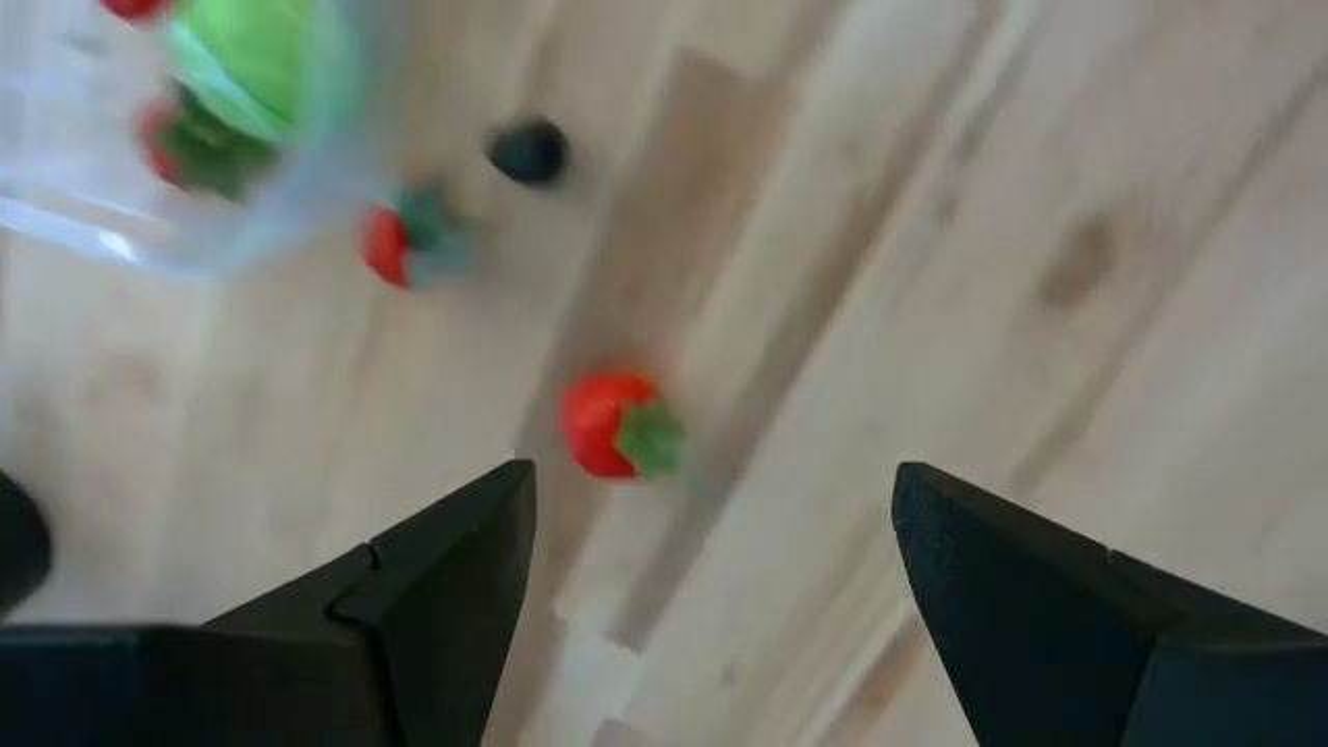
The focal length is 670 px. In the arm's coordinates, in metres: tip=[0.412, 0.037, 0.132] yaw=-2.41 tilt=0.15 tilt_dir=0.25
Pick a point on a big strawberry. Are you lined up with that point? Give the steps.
Big strawberry: at (619, 424)
Where the gripper would land: (752, 325)
Offset right in the picture: about -0.043 m
Offset up in the picture: about -0.029 m
Picture right, in the arm's axes = (cos(yaw), sin(yaw)) = (cos(-2.41), sin(-2.41)) = (-0.744, -0.668)
Picture up, in the arm's axes = (-sin(yaw), cos(yaw)) = (0.668, -0.744)
Move = offset right * picture right + offset up * picture up = -0.043 * (-0.744, -0.668) + (-0.029) * (0.668, -0.744) = (0.013, 0.050) m
Target = tip + move = (0.412, 0.037) + (0.013, 0.050) = (0.425, 0.087) m
Distance to move = sqrt(0.013^2 + 0.050^2) = 0.052 m
Lined up (within 0.02 m)? 0.052 >= 0.02, so no
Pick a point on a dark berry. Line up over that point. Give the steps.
Dark berry: at (528, 152)
Where the gripper would land: (752, 325)
Offset right in the picture: about -0.073 m
Offset up in the picture: about 0.060 m
Picture right, in the arm's axes = (cos(yaw), sin(yaw)) = (cos(-2.41), sin(-2.41)) = (-0.744, -0.668)
Picture up, in the arm's axes = (-sin(yaw), cos(yaw)) = (0.668, -0.744)
Move = offset right * picture right + offset up * picture up = -0.073 * (-0.744, -0.668) + 0.060 * (0.668, -0.744) = (0.094, 0.004) m
Target = tip + move = (0.412, 0.037) + (0.094, 0.004) = (0.506, 0.041) m
Distance to move = sqrt(0.094^2 + 0.004^2) = 0.094 m
Lined up already (within 0.02 m)? 0.094 >= 0.02, so no
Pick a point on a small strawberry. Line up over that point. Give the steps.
Small strawberry: at (407, 237)
Where the gripper would land: (752, 325)
Offset right in the picture: about -0.115 m
Offset up in the picture: about 0.033 m
Picture right, in the arm's axes = (cos(yaw), sin(yaw)) = (cos(-2.41), sin(-2.41)) = (-0.744, -0.668)
Picture up, in the arm's axes = (-sin(yaw), cos(yaw)) = (0.668, -0.744)
Move = offset right * picture right + offset up * picture up = -0.115 * (-0.744, -0.668) + 0.033 * (0.668, -0.744) = (0.108, 0.052) m
Target = tip + move = (0.412, 0.037) + (0.108, 0.052) = (0.520, 0.089) m
Distance to move = sqrt(0.108^2 + 0.052^2) = 0.120 m
Lined up already (within 0.02 m)? 0.120 >= 0.02, so no
